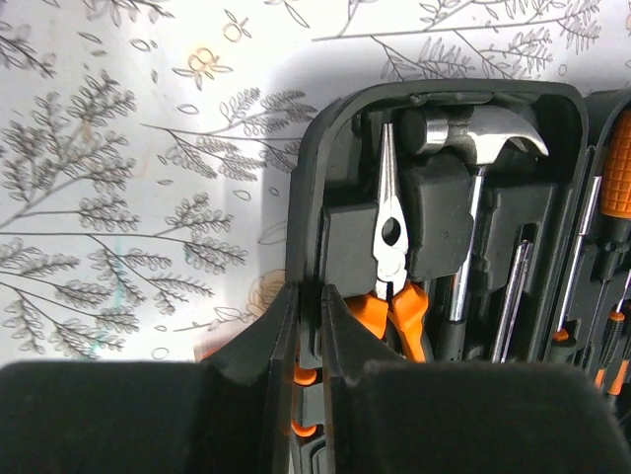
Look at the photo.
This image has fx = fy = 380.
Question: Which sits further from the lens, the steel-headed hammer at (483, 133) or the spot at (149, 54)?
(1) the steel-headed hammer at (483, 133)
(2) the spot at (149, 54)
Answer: (1)

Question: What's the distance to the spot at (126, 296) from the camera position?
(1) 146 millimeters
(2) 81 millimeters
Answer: (1)

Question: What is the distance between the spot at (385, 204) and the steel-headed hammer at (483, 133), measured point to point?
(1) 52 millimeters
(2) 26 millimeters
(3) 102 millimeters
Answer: (1)

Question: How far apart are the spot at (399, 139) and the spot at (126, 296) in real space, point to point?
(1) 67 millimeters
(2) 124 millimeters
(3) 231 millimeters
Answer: (2)

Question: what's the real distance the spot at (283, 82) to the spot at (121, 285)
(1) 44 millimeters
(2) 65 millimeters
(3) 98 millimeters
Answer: (3)

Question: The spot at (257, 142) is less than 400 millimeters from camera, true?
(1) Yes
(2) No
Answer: (1)

